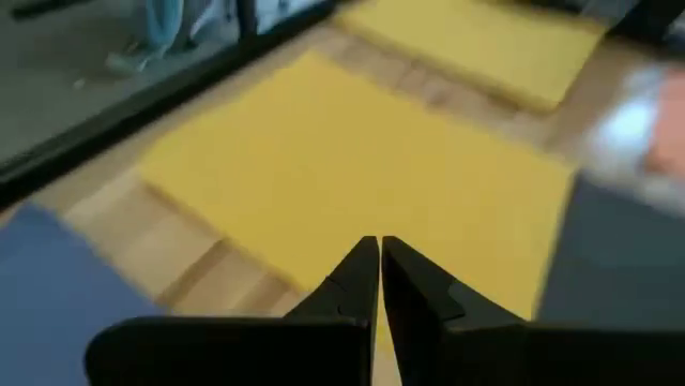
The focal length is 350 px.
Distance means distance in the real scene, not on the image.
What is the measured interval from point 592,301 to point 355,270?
23.9 centimetres

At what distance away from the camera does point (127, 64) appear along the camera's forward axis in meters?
1.619

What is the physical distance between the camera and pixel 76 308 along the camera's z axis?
0.685ft

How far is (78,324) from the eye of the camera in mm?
203

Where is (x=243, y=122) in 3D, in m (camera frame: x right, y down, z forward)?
(-0.097, -0.070, 0.328)

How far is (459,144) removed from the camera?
33.1 centimetres

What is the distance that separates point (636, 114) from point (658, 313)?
254 mm

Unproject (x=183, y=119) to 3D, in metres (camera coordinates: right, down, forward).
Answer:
(-0.153, -0.073, 0.326)

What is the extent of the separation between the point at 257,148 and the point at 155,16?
165.3cm

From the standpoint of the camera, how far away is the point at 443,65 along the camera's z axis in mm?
418

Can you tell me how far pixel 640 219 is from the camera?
0.288 m

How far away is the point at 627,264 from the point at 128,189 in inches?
15.27

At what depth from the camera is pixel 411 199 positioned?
0.283 meters

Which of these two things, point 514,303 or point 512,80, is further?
point 512,80

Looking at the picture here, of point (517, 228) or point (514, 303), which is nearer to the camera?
point (514, 303)

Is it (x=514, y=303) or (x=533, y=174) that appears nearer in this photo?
(x=514, y=303)

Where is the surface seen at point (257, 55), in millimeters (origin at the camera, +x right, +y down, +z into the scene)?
(-101, -162, 397)

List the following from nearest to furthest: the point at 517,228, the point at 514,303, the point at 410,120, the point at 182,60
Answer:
1. the point at 514,303
2. the point at 517,228
3. the point at 410,120
4. the point at 182,60

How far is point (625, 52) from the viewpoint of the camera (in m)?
0.474

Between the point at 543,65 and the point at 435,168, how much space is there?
254 mm

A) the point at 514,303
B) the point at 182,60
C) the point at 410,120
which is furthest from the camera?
the point at 182,60

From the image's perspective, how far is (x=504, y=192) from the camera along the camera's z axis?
29.6 cm

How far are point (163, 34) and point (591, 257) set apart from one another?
74.69 inches
